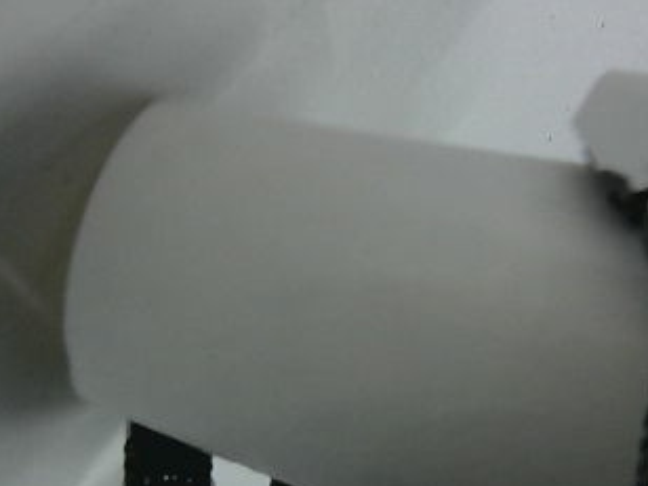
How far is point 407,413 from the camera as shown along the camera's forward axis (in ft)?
0.758

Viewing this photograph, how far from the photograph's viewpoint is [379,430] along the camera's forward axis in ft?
0.764

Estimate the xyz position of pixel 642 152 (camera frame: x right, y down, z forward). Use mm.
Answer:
(54, -15, 165)

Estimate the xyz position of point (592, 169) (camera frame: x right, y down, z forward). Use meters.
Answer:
(0.055, -0.015, 0.200)

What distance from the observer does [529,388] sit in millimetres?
182

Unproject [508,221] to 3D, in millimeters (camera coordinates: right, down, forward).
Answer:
(42, -5, 221)

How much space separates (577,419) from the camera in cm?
16.2

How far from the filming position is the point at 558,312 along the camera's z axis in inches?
7.37

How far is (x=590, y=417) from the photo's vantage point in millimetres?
161

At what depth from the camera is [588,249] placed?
0.182 m

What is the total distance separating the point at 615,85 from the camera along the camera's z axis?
0.616ft

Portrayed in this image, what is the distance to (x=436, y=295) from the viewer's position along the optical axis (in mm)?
232
